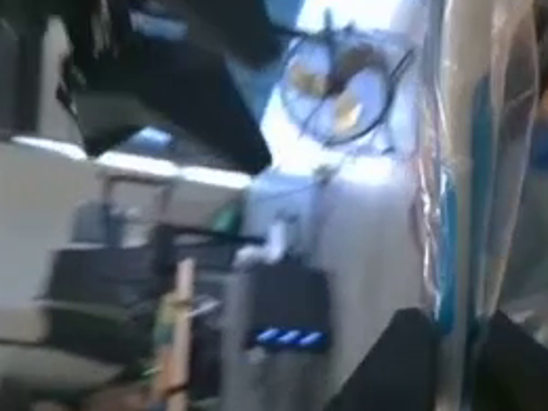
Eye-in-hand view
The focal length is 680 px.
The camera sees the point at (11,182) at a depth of 4.5 m.
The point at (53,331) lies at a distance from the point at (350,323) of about 1.7 m.
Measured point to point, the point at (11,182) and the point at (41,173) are 0.2 m apart.
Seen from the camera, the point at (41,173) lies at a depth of 4.6 m.
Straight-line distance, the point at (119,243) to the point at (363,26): 2.0 m.
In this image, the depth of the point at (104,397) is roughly 3.8 m.
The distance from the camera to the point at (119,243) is 4.4 m.
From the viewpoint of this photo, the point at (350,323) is 3.7 m away.
